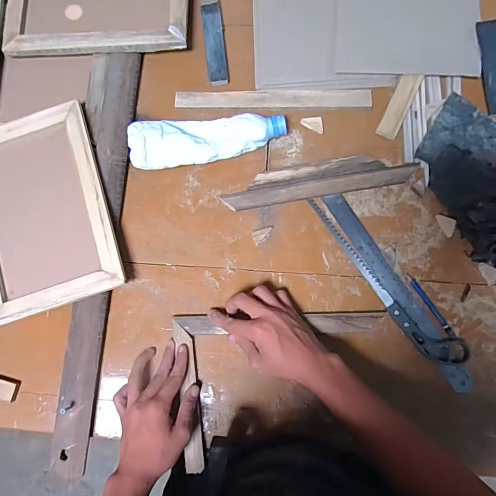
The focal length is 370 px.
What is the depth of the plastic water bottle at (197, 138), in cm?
53.5
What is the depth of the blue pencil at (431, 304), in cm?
50.5
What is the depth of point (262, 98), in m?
0.56
